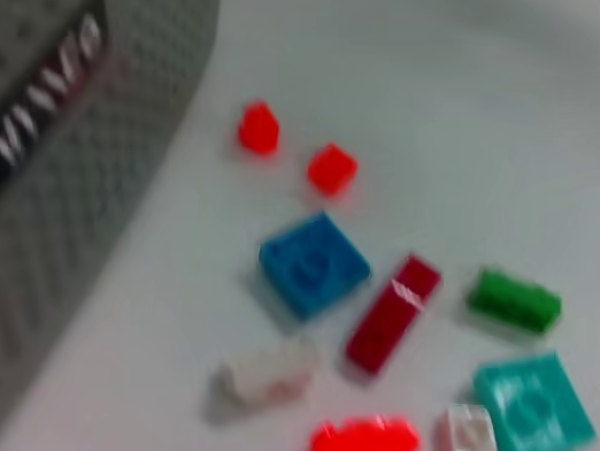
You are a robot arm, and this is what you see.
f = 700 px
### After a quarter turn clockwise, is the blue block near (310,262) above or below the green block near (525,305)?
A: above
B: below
A

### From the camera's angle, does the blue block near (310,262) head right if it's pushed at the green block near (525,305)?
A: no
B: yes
B

